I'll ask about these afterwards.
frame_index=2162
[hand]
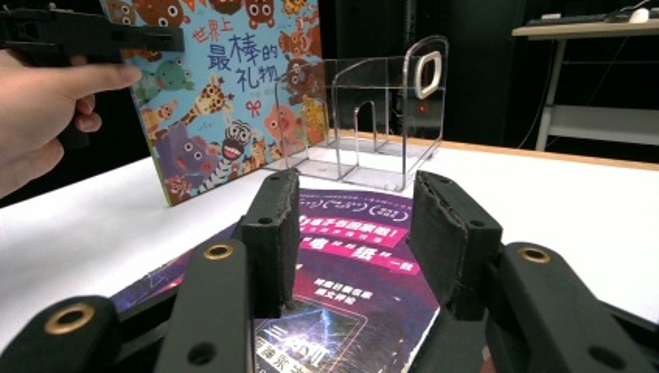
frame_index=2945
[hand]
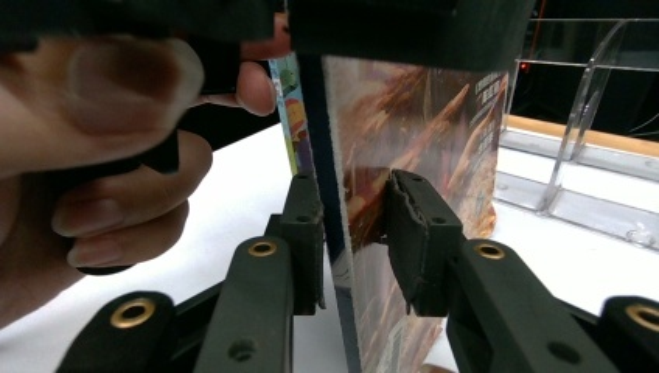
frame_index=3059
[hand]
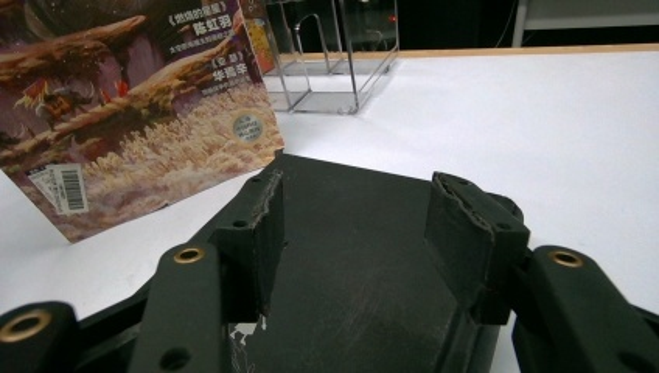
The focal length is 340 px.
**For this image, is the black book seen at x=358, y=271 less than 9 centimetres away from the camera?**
No.

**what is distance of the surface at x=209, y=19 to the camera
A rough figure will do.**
24 centimetres.

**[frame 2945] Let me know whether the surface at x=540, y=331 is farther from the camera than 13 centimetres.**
No.

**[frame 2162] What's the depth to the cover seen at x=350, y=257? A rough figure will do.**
20 centimetres.

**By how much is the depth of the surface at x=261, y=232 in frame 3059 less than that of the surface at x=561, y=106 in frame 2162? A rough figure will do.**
149 centimetres.

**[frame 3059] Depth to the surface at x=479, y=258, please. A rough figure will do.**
8 centimetres.

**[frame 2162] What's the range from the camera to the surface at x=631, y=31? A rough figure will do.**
106 centimetres.

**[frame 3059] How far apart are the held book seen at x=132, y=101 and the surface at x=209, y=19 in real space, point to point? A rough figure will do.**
8 centimetres.

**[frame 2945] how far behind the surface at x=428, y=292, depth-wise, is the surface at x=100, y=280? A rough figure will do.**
17 centimetres.

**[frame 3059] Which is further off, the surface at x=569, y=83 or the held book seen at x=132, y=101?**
The surface at x=569, y=83.

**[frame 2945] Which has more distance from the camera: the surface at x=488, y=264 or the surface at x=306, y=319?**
The surface at x=306, y=319.

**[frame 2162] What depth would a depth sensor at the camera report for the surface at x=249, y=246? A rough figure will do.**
7 centimetres.

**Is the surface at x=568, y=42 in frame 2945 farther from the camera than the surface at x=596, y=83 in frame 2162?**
No.

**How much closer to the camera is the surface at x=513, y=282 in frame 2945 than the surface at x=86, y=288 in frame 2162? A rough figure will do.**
20 centimetres.

